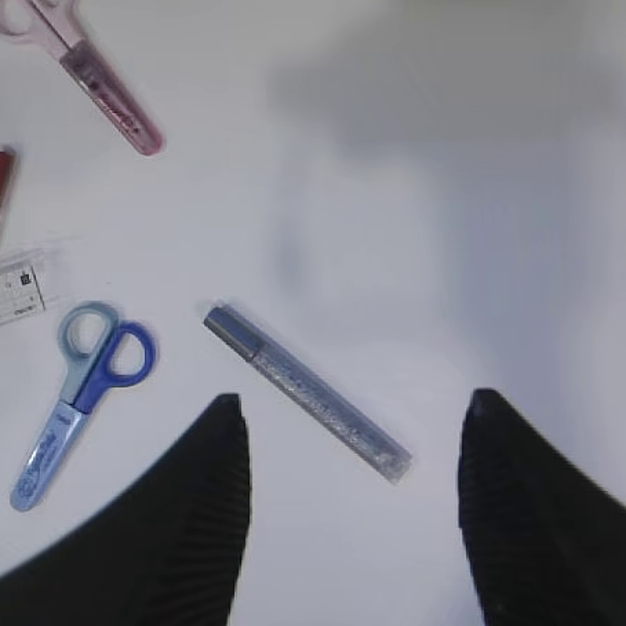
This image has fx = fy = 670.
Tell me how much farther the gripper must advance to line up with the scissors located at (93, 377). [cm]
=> 21 centimetres.
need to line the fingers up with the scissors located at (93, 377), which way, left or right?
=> Left.
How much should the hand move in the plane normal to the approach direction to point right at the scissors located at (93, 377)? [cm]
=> Left 13 centimetres / down 13 centimetres.
